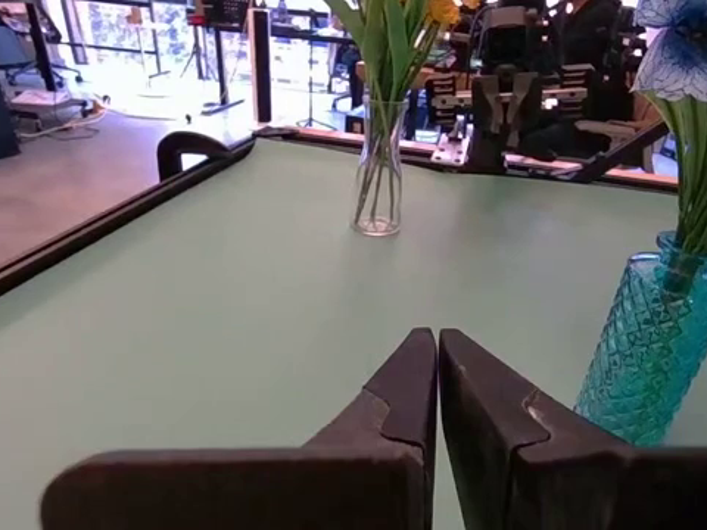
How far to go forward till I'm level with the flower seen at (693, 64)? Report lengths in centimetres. About 8.7 centimetres, forward only.
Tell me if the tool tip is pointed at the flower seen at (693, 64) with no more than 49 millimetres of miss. no
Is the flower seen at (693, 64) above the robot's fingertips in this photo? Yes.
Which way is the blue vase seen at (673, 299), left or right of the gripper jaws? Should be right.
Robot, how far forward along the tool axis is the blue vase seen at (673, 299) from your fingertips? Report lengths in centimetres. 12.4 centimetres.
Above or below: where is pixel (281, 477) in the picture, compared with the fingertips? Pixel (281, 477) appears below the fingertips in the picture.
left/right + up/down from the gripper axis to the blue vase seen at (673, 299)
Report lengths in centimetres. Shift 13.2 centimetres to the right and 4.0 centimetres down.
